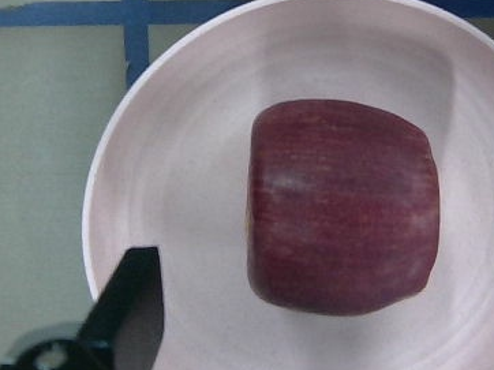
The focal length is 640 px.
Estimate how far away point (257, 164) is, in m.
0.205
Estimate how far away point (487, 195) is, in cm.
27.0
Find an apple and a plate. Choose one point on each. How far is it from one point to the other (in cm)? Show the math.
Apple: at (343, 201), depth: about 19.6 cm
Plate: at (187, 139), depth: about 26.0 cm
Offset in the image plane: about 6.2 cm
Depth offset = 26.0 - 19.6 = 6.4 cm
Distance = sqrt(offset in the image plane^2 + depth offset^2) = sqrt(6.2^2 + 6.4^2) = 8.9 cm
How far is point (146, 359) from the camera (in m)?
0.131
